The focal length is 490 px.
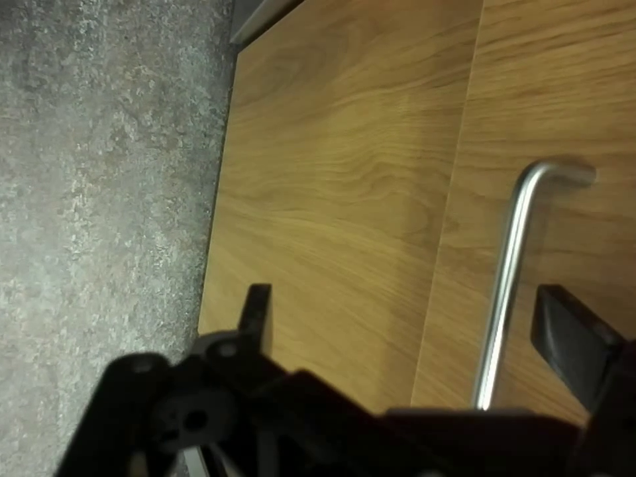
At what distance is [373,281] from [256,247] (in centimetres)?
27.3

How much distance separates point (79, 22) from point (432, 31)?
0.684 metres

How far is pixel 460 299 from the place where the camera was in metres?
0.240

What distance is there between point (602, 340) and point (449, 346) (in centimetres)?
12.0

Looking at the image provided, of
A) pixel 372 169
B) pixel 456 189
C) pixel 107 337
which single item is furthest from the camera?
pixel 107 337

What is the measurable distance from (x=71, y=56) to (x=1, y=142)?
6.81 inches

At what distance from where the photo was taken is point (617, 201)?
17.3 centimetres

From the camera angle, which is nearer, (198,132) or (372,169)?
(372,169)

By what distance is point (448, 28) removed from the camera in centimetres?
28.1

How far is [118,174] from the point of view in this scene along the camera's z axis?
81.9 cm

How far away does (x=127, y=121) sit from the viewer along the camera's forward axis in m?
0.813

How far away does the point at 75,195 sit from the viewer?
0.795 meters

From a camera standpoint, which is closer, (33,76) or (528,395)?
(528,395)

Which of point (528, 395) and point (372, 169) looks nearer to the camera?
point (528, 395)

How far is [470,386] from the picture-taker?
0.227m

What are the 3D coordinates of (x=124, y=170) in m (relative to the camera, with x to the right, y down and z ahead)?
(-0.330, -0.116, 0.822)

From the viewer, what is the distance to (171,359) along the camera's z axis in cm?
89.9

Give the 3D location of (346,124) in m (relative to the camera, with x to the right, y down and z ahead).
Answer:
(0.023, -0.092, 0.394)

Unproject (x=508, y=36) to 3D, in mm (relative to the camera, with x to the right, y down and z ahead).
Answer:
(90, -96, 232)

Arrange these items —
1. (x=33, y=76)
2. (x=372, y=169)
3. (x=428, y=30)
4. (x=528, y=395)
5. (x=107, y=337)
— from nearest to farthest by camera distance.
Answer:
1. (x=528, y=395)
2. (x=428, y=30)
3. (x=372, y=169)
4. (x=33, y=76)
5. (x=107, y=337)

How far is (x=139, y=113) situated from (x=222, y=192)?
20.7 centimetres

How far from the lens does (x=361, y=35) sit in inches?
15.26

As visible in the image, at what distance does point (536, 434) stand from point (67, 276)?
0.852m
